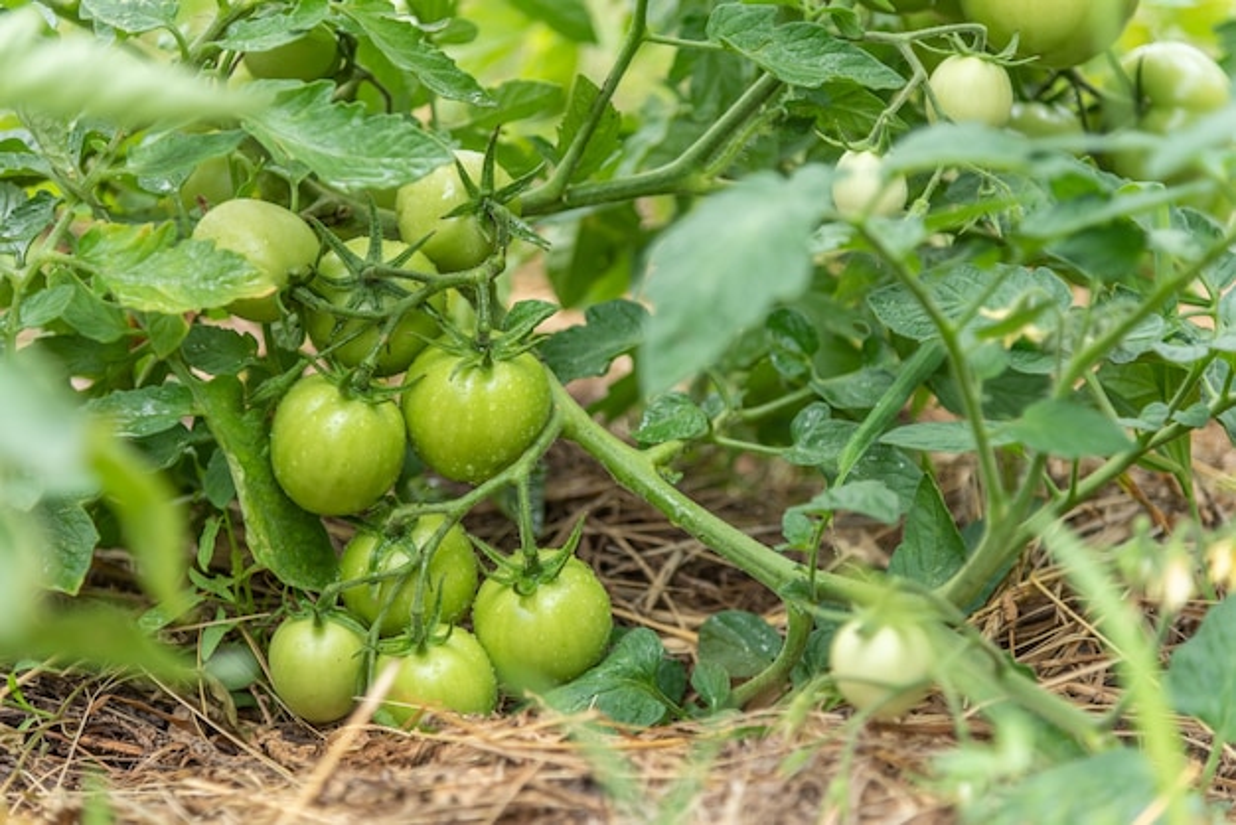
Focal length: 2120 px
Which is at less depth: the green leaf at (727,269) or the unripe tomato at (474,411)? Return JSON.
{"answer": "green leaf"}

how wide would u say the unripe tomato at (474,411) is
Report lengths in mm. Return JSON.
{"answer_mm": 55}

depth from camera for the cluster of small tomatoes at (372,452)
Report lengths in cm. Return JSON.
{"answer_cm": 78.9}

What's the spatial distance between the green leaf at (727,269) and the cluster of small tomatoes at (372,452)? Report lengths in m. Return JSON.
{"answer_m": 0.252}

